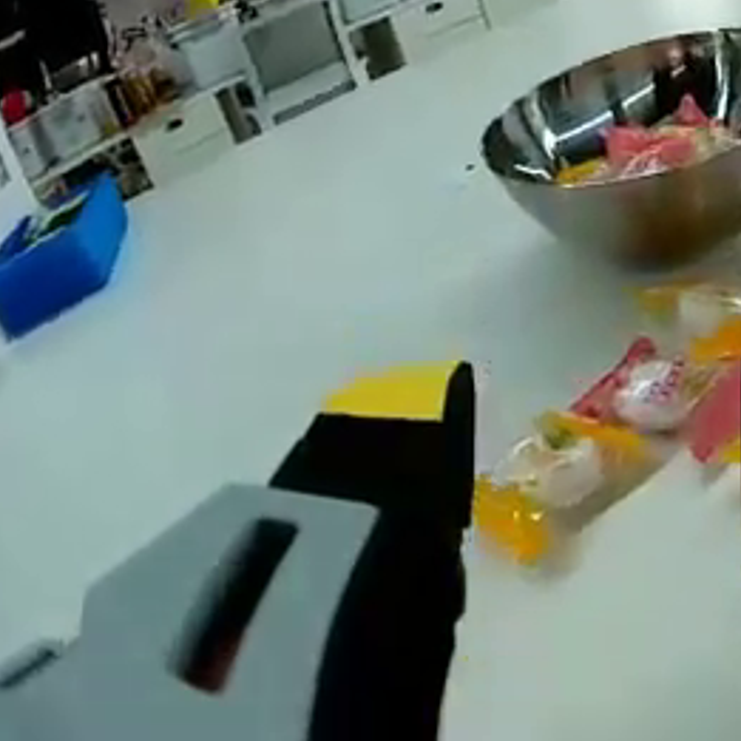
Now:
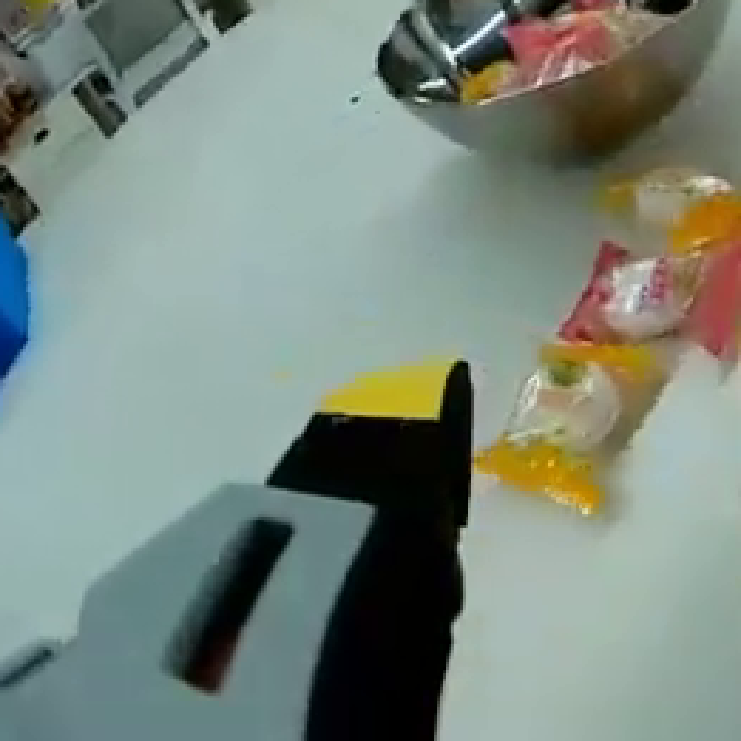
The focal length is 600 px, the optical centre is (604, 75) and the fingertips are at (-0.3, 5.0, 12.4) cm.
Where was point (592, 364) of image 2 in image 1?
[586, 438]
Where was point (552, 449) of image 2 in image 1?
[519, 498]
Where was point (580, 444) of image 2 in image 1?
[548, 500]
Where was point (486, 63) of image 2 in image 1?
[584, 158]
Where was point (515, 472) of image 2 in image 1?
[492, 515]
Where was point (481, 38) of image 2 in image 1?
[581, 132]
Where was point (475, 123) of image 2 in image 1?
[557, 207]
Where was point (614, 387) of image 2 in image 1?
[599, 462]
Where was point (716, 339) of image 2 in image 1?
[707, 445]
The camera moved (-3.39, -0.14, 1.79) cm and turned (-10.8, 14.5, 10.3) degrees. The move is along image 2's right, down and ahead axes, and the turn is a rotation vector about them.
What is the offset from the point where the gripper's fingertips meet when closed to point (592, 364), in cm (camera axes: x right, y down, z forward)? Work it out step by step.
In image 1: (586, 438)
Lens distortion: too large to triangulate
Depth by eye: about 20.1 cm
Right of the camera: about -0.4 cm
Down from the camera: about 10.6 cm
Offset = (right, down, depth) - fingertips = (-0.4, 10.6, 20.1) - (-0.3, 5.0, 12.4) = (-0.1, 5.6, 7.7) cm
Between the fingers? no
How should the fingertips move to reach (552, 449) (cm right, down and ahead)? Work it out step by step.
In image 1: (519, 498)
Lens distortion: too large to triangulate
Depth by eye: about 17.6 cm
Right of the camera: about -1.8 cm
Down from the camera: about 12.8 cm
Offset = (right, down, depth) - fingertips = (-1.8, 12.8, 17.6) - (-0.3, 5.0, 12.4) = (-1.5, 7.8, 5.2) cm
Between the fingers? no
